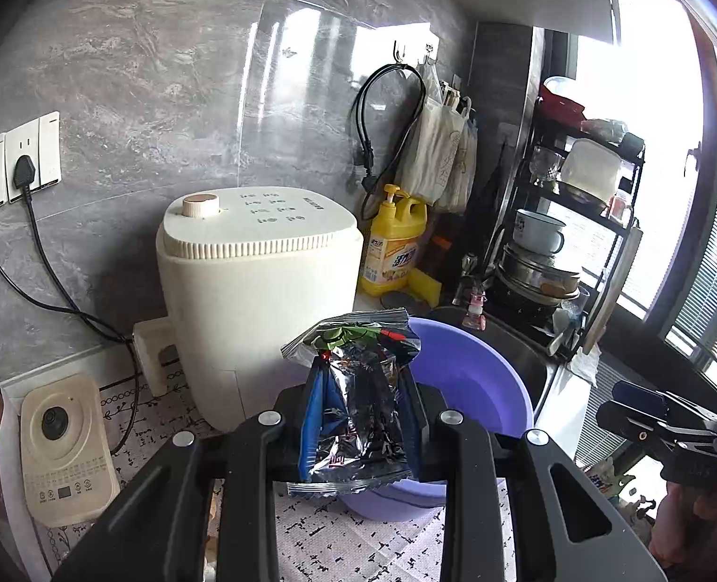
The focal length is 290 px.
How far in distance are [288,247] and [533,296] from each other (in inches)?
22.91

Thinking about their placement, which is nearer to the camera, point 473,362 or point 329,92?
point 473,362

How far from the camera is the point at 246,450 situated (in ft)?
0.20

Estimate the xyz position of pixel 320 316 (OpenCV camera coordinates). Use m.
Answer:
(-0.035, 0.023, 0.265)

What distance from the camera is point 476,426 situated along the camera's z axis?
0.07m

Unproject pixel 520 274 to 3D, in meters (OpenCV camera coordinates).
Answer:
(0.375, -0.039, 0.599)

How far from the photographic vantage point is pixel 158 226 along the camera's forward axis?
1.042 ft

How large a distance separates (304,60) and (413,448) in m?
0.48

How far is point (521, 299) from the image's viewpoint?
0.60m

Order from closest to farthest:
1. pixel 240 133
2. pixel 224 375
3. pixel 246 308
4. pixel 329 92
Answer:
pixel 246 308
pixel 224 375
pixel 240 133
pixel 329 92

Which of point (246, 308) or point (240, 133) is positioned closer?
point (246, 308)

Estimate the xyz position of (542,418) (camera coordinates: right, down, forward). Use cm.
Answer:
(31.8, 22.0, 39.1)

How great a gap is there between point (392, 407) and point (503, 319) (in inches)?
24.76

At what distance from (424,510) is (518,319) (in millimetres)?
537

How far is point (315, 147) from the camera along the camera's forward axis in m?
0.44

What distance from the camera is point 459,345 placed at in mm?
299

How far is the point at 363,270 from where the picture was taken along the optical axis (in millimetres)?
632

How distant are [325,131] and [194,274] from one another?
0.36m

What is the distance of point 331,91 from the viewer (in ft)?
1.30

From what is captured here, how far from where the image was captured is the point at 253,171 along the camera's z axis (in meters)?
0.38

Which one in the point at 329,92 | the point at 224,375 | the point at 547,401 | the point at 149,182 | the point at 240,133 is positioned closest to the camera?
the point at 224,375

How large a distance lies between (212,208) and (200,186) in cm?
14.5

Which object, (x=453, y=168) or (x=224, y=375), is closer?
(x=224, y=375)
